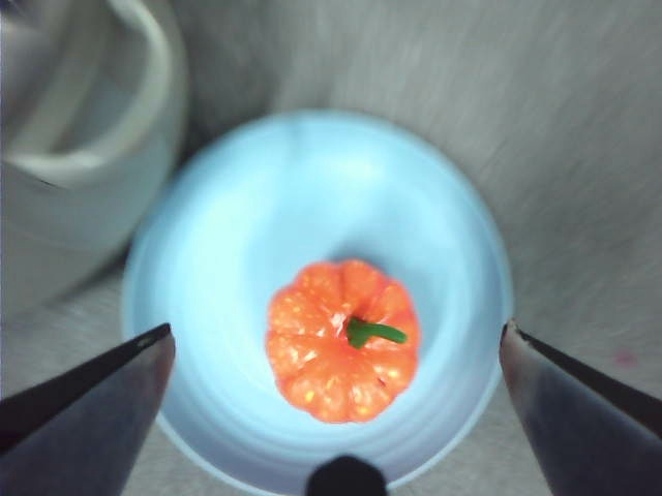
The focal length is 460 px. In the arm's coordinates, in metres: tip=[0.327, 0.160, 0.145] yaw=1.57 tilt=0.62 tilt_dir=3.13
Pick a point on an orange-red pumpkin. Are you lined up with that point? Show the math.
Orange-red pumpkin: pixel (341, 339)
Going straight down, the gripper lands at: (335, 347)
Gap right in the image ≈ 0.003 m
Gap up in the image ≈ 0.003 m
Image right, in the arm's axes = (cos(yaw), sin(yaw)) = (cos(1.57), sin(1.57)) = (0.001, 1.000)
Image up, in the arm's axes = (-sin(yaw), cos(yaw)) = (-1.000, 0.001)
Move = gap right × image right + gap up × image up = 0.003 × (0.001, 1.000) + 0.003 × (-1.000, 0.001) = (-0.003, 0.003) m
Goal = tip + move = (0.327, 0.160) + (-0.003, 0.003) = (0.324, 0.163) m
Length of the move = √((-0.003)² + 0.003²) = 0.004 m
Lined up (within 0.02 m)? 0.004 < 0.02, so yes
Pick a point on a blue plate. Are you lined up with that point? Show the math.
Blue plate: pixel (229, 217)
Going straight down, the gripper lands at: (335, 347)
Gap right in the image ≈ -0.063 m
Gap up in the image ≈ 0.076 m
Image right, in the arm's axes = (cos(yaw), sin(yaw)) = (cos(1.57), sin(1.57)) = (0.001, 1.000)
Image up, in the arm's axes = (-sin(yaw), cos(yaw)) = (-1.000, 0.001)
Move = gap right × image right + gap up × image up = -0.063 × (0.001, 1.000) + 0.076 × (-1.000, 0.001) = (-0.076, -0.063) m
Goal = tip + move = (0.327, 0.160) + (-0.076, -0.063) = (0.251, 0.097) m
Length of the move = √((-0.076)² + (-0.063)²) = 0.099 m
Lined up (within 0.02 m)? 0.099 ≥ 0.02, so no
